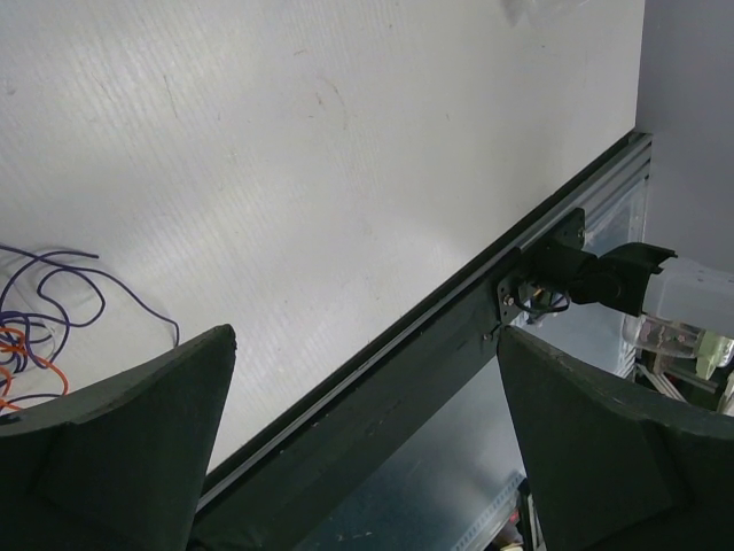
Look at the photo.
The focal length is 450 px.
<question>Depth estimate for the spot at pixel (x=678, y=219), please.
[A] 112 cm [B] 75 cm [C] 50 cm</question>
<answer>[B]</answer>
<question>Which lies at the greater depth: the spot at pixel (x=638, y=313) or the spot at pixel (x=84, y=208)?
[A] the spot at pixel (x=638, y=313) [B] the spot at pixel (x=84, y=208)</question>
<answer>[A]</answer>
<question>is the spot at pixel (x=522, y=436) nearer to camera compared to the spot at pixel (x=86, y=416)
[A] No [B] Yes</question>
<answer>[A]</answer>
<question>Order the spot at pixel (x=99, y=231) and the spot at pixel (x=2, y=184) by distance to the camera: which is closest?
[A] the spot at pixel (x=2, y=184) [B] the spot at pixel (x=99, y=231)</question>
<answer>[A]</answer>
<question>need distance the spot at pixel (x=99, y=231) to the spot at pixel (x=2, y=184)
[A] 12 cm [B] 5 cm [C] 8 cm</question>
<answer>[B]</answer>
